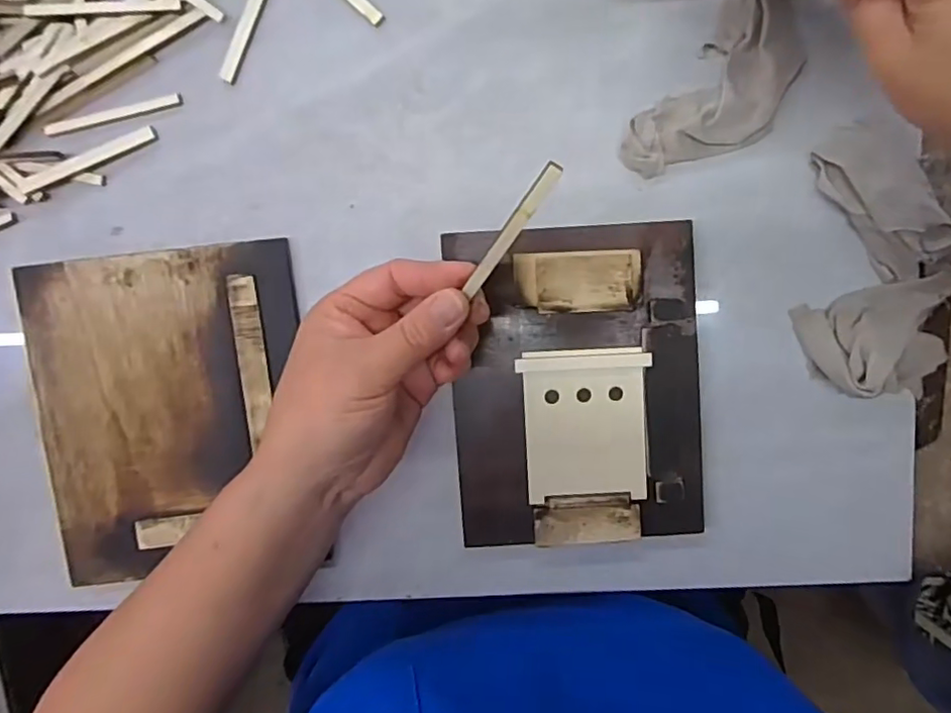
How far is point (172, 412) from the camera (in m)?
0.352
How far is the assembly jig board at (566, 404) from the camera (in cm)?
35.8
